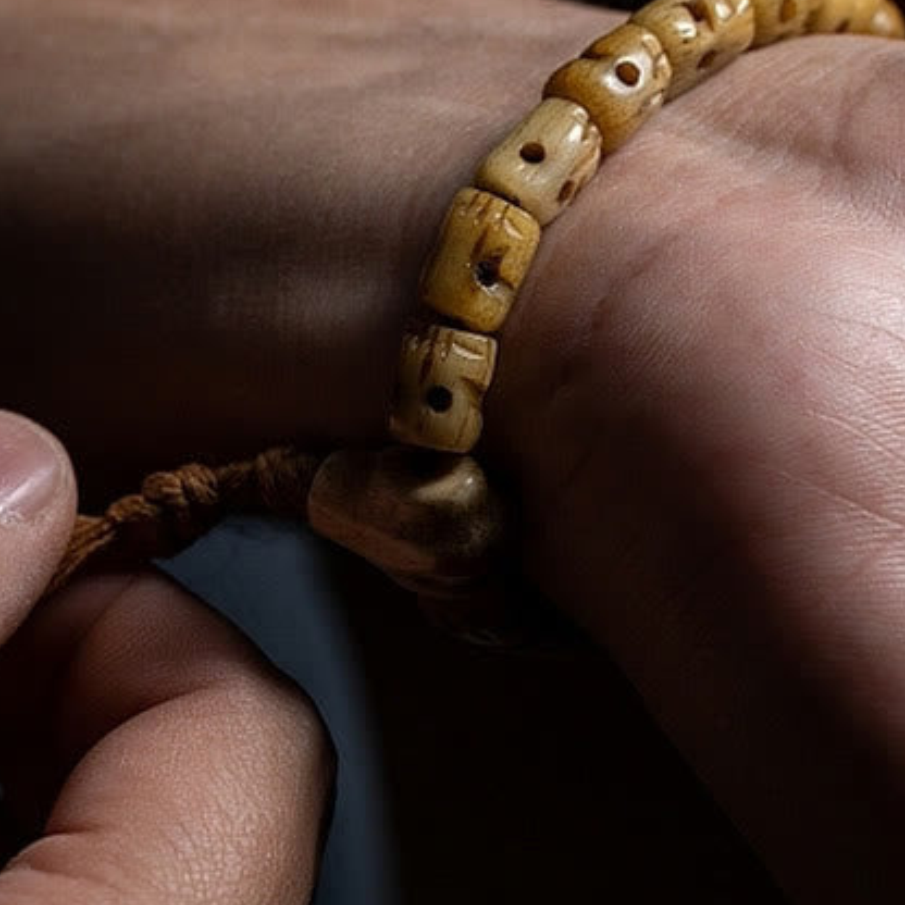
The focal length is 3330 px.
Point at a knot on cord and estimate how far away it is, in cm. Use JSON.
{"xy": [188, 507], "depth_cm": 29.0}
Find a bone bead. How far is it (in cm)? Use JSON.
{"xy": [410, 514], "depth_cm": 27.6}
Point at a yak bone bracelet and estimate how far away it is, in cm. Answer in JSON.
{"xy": [477, 290], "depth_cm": 28.0}
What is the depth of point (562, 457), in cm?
28.2
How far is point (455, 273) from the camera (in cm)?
28.0
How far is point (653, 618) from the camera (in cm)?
27.5
